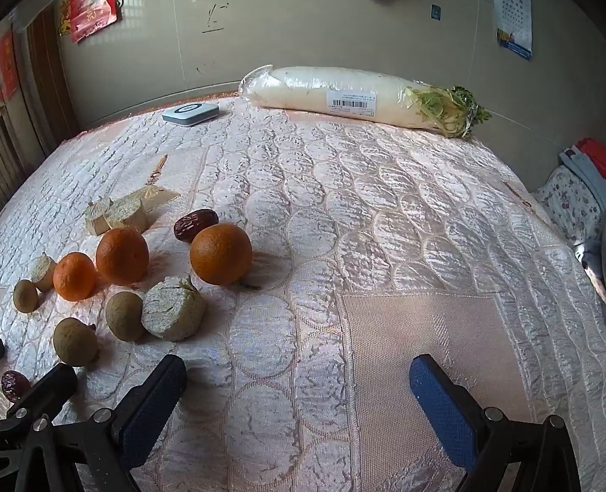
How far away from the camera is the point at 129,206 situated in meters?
0.16

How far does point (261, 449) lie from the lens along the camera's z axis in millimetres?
79

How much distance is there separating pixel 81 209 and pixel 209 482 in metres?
0.27

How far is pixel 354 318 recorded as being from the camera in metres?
0.12

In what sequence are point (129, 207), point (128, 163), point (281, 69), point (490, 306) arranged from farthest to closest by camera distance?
point (281, 69), point (128, 163), point (129, 207), point (490, 306)

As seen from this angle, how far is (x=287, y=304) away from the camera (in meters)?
0.13

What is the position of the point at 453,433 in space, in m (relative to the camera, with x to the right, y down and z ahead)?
(0.049, 0.057, 0.058)

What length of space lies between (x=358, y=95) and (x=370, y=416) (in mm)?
323

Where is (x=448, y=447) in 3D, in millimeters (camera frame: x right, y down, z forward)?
(49, 63, 57)

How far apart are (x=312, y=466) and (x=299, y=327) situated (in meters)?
0.06

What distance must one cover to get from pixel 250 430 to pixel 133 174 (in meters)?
0.27

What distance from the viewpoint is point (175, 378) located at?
87mm

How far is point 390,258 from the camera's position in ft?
0.50

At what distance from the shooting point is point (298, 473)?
73mm

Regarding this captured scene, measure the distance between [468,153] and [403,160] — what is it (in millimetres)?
126

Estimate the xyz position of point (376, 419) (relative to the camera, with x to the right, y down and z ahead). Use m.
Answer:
(0.031, 0.070, 0.088)

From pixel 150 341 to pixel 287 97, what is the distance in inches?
12.58

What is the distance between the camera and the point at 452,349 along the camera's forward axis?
10.9 centimetres

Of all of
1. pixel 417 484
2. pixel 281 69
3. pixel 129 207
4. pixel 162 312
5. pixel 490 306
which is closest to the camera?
pixel 417 484

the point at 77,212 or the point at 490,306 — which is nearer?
the point at 490,306

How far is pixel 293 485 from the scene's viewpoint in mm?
69

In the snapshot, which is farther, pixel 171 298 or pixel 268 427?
pixel 171 298

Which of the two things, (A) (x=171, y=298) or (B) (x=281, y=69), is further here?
(B) (x=281, y=69)
